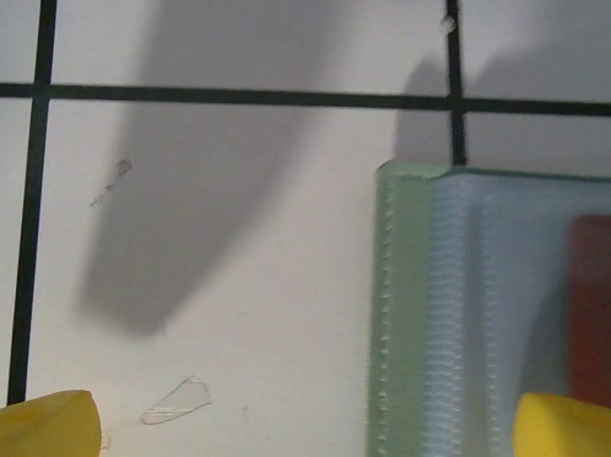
For this image, determine the depth of pixel (34, 413).
[1] 4.0 centimeters
[2] 8.0 centimeters
[3] 15.8 centimeters
[4] 2.0 centimeters

2

I want to know how far pixel (77, 69) is from pixel (585, 338).
[1] 13.3 centimeters
[2] 27.3 centimeters

1

Where along the depth axis is pixel (506, 141), counting from the camera?
[1] 12.0 centimeters
[2] 24.8 centimeters

1

From this vantage point, how far off is pixel (405, 324)?
[1] 5.8 centimeters
[2] 11.0 centimeters

2

Is the camera more than 20 centimeters away from pixel (465, 387)?
[1] No
[2] Yes

1

Can you measure pixel (506, 141) to pixel (34, 413)?
[1] 21.1 centimeters
[2] 11.6 centimeters

2

What's the depth to pixel (11, 45)?
[1] 11.4 centimeters
[2] 24.8 centimeters

1

Is distance camera to pixel (77, 69) smaller than 20 centimeters?
[1] No
[2] Yes

2

